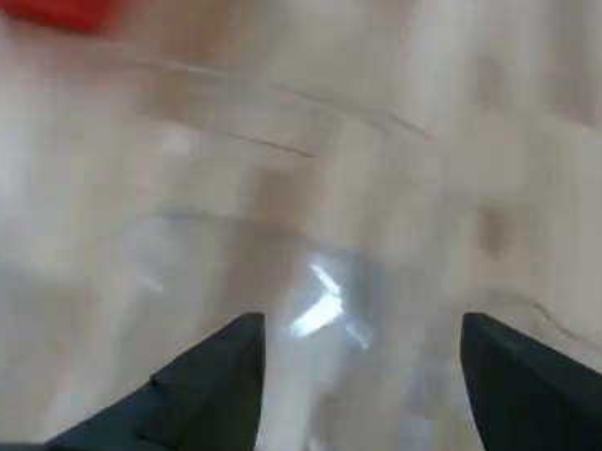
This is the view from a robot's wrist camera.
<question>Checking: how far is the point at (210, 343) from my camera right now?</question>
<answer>8.8 centimeters.</answer>
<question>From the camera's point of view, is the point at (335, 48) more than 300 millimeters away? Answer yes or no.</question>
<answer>Yes.</answer>
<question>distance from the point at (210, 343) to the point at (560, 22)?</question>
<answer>42.7 centimeters.</answer>
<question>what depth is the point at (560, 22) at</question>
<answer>41.0 centimeters.</answer>
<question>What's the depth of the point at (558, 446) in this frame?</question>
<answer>6.8 centimeters.</answer>
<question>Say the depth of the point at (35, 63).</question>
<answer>36.1 centimeters.</answer>
